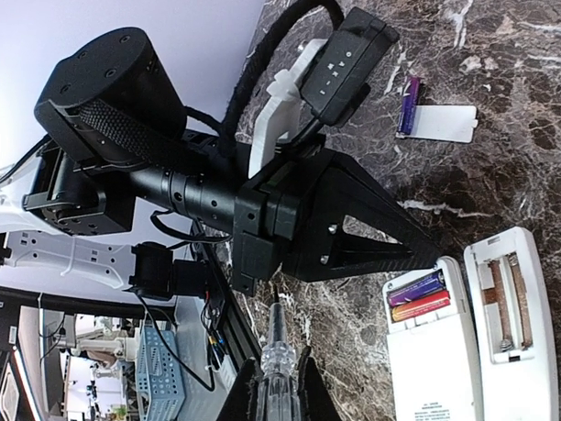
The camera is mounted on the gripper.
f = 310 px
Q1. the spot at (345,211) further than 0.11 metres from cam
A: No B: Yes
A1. B

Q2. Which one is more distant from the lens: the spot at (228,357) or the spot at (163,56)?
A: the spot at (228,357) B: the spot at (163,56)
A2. B

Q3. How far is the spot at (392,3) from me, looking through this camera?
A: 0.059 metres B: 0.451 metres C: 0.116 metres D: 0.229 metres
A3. D

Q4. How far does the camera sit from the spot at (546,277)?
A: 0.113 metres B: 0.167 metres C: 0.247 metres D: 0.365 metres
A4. A

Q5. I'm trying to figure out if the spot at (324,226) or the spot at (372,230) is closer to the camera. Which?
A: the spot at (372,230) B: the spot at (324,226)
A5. B

